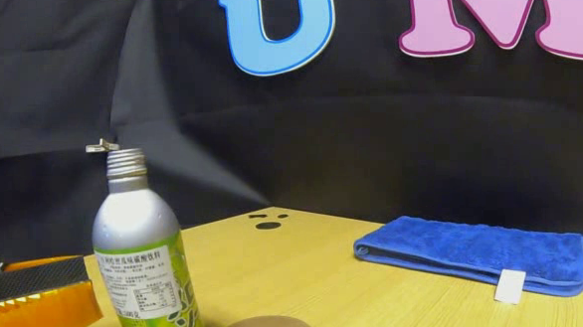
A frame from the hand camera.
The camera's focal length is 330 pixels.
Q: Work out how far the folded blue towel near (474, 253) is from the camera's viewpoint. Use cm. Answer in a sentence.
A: That's 39.9 centimeters.
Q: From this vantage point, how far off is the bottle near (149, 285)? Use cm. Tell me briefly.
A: Looks like 18.2 centimeters.
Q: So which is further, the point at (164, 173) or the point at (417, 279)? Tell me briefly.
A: Looks like the point at (164, 173).
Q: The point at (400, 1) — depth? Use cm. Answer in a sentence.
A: The camera is 50.2 centimeters from the point at (400, 1).
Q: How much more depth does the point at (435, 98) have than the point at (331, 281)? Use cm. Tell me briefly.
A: 9.4 centimeters, approximately.
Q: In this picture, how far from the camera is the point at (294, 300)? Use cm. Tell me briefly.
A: 36.3 centimeters or so.
